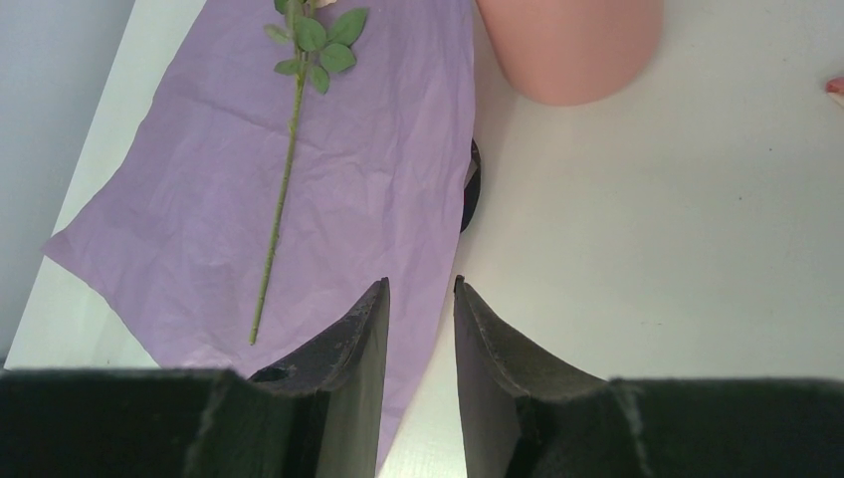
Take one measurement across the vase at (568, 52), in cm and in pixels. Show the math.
True size ≈ 11.2 cm
Edge pixels: (495, 52), (653, 52)
Apparent size = 653 - 495 = 158 px
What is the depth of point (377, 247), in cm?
37.7
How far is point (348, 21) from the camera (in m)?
0.465
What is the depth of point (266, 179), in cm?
46.1
